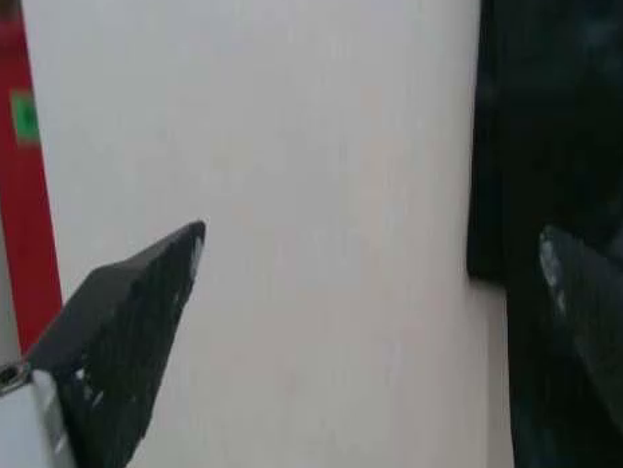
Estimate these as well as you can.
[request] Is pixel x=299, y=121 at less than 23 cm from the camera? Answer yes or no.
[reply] No
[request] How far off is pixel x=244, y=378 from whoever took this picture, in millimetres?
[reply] About 433 mm
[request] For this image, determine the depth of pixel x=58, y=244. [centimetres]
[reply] About 42 cm
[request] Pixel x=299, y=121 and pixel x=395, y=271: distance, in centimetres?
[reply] About 13 cm
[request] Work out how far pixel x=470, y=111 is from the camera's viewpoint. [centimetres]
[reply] About 37 cm
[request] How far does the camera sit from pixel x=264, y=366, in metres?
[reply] About 0.43 m
